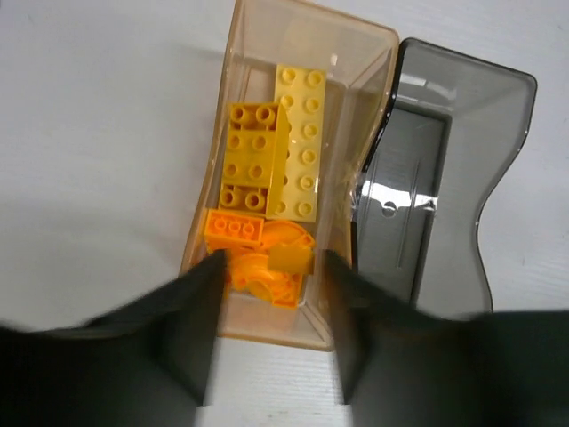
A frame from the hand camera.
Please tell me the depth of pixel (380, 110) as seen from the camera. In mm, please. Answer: about 172 millimetres
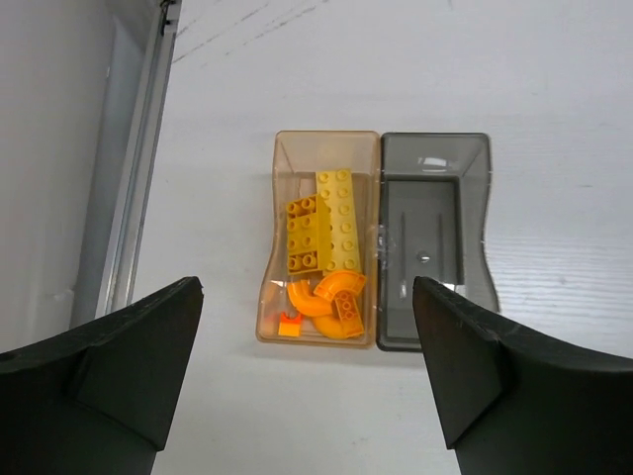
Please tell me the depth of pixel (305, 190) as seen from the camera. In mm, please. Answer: about 355 millimetres
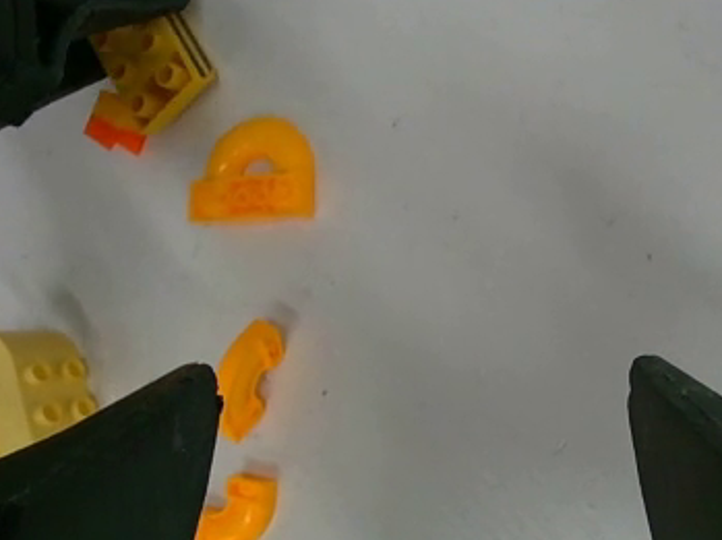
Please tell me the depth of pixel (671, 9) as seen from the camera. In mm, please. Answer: about 235 millimetres
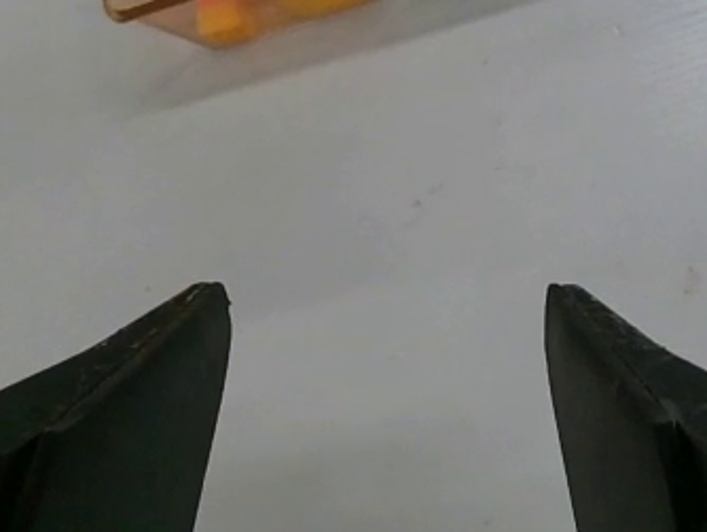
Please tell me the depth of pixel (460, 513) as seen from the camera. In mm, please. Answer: about 296 millimetres
